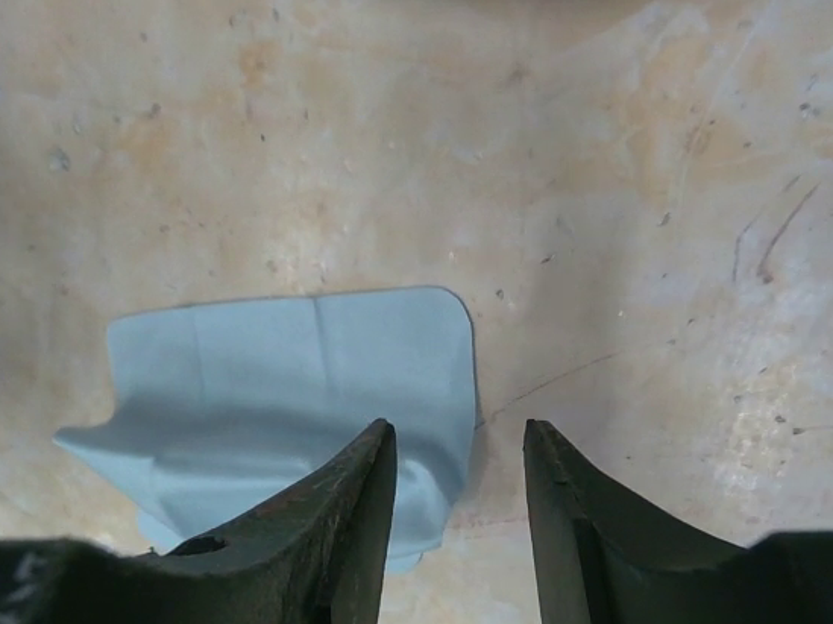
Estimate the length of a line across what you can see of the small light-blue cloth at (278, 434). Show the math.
True size ≈ 13.1 cm
Edge pixels: (63, 446), (473, 425)
Apparent size = sqrt((473 - 63)^2 + (446 - 425)^2) = 411 px
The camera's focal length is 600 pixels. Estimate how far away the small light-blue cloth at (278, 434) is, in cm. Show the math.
Distance = focal length * true size / apparent size = 600 * 13.1 / 411 = 19.1 cm
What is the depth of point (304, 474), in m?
0.18
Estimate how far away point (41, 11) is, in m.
0.20
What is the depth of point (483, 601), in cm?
19.6
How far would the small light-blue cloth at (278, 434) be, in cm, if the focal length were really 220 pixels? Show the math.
Distance = focal length * true size / apparent size = 220 * 13.1 / 411 = 7.0 cm
